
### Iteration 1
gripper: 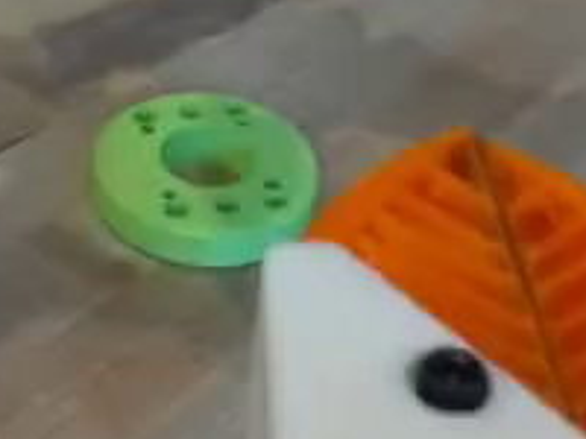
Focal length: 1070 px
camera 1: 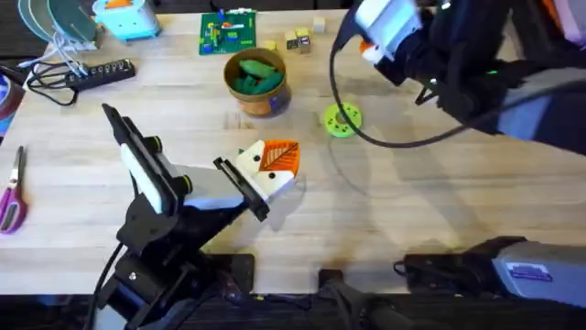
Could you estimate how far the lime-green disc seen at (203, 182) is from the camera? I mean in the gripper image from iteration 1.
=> 42.3 centimetres
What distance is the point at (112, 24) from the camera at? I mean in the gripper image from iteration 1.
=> 51.1 centimetres

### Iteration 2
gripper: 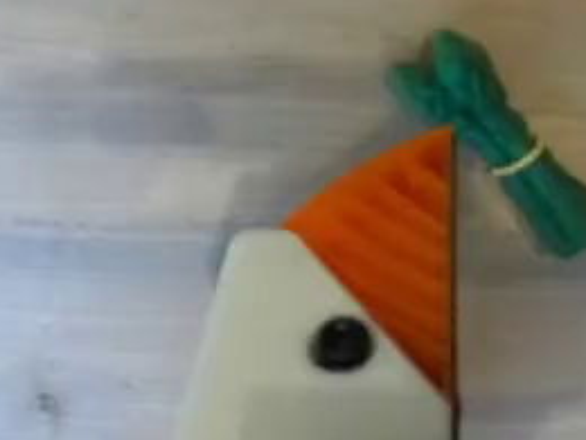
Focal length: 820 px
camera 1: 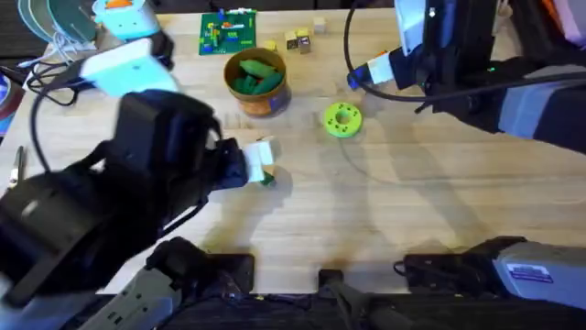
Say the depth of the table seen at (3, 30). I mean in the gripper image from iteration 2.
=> 29.0 centimetres
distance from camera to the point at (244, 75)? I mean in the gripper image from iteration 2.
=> 29.5 centimetres
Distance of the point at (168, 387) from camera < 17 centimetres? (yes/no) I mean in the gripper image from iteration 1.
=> No
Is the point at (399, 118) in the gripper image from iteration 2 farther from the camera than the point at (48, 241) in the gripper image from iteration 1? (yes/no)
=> No
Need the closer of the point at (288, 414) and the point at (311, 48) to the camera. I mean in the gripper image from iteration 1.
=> The point at (288, 414)
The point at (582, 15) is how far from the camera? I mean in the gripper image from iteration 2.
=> 30.3 centimetres
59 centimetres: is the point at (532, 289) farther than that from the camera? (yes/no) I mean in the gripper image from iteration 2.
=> No
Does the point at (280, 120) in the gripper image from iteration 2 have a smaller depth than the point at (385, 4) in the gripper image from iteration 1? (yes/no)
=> Yes
